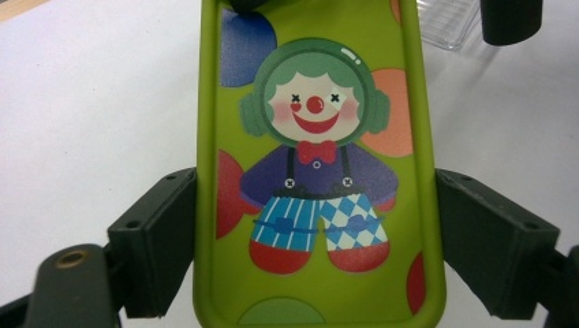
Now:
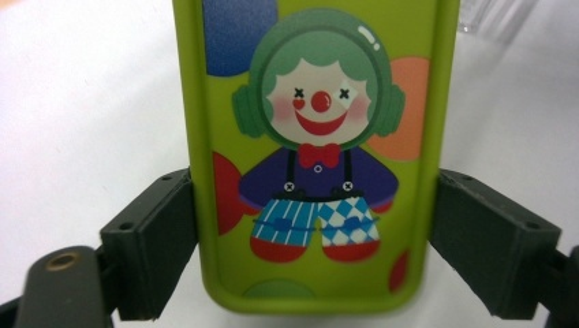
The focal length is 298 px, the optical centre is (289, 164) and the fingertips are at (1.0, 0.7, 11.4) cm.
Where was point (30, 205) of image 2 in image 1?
[38, 206]
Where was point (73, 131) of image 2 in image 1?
[80, 135]
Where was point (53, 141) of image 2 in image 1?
[62, 145]
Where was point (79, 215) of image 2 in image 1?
[85, 215]
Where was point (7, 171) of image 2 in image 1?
[17, 172]
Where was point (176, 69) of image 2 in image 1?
[179, 78]
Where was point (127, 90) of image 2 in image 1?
[132, 97]
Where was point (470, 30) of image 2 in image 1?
[454, 48]
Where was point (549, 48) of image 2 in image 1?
[526, 65]
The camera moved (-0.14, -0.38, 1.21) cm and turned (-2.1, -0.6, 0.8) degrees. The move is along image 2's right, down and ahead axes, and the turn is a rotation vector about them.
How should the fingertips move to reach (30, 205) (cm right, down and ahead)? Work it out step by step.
Match in image 1: (38, 206)
Lens distortion: small
With the camera's turn undone = (38, 206) rotated by (2.1, 0.6, -0.8) degrees = (45, 198)
Shift in x = 45 - 30 = 15 px
Pixels from centre = 45 - 289 = -244 px
Depth = (focal length * move right - pixels from centre * move ahead) / shift = (298 * (-0.14) - (-244) * 1.21) / 15 = (-41.72 - (-295.24)) / 15 = 253.52 / 15 = 16.9 cm
Right of the camera ~ -14.9 cm
Down from the camera ~ 2.4 cm
From the fingertips = (right, down, depth) - fingertips = (-14.9, 2.4, 16.9) - (1.0, 0.7, 11.4) = (-15.9, 1.7, 5.5) cm
Between the fingers? no
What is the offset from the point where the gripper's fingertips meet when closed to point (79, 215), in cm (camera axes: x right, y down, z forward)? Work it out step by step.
Match in image 1: (85, 215)
Lens distortion: small
With the camera's turn undone = (85, 215) rotated by (2.1, 0.6, -0.8) degrees = (91, 206)
Shift in x = 91 - 79 = 12 px
Pixels from centre = 91 - 289 = -198 px
Depth = (focal length * move right - pixels from centre * move ahead) / shift = (298 * (-0.14) - (-198) * 1.21) / 12 = (-41.72 - (-239.58)) / 12 = 197.86 / 12 = 16.5 cm
Right of the camera ~ -11.8 cm
Down from the camera ~ 2.9 cm
From the fingertips = (right, down, depth) - fingertips = (-11.8, 2.9, 16.5) - (1.0, 0.7, 11.4) = (-12.8, 2.2, 5.1) cm
Between the fingers? no
